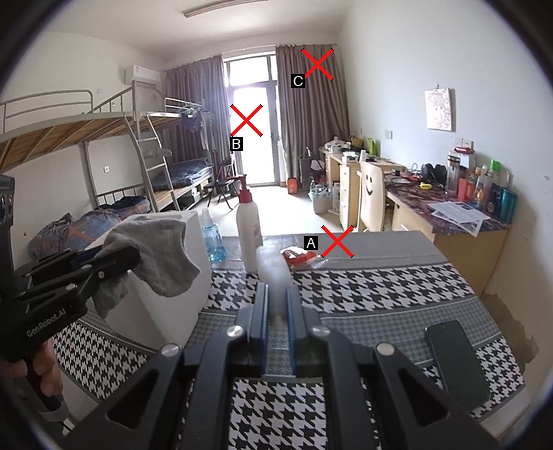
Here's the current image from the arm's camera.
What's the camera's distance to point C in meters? 2.70 meters
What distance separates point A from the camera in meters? 0.52 meters
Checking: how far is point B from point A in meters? 3.66 meters
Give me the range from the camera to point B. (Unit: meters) 3.43 meters
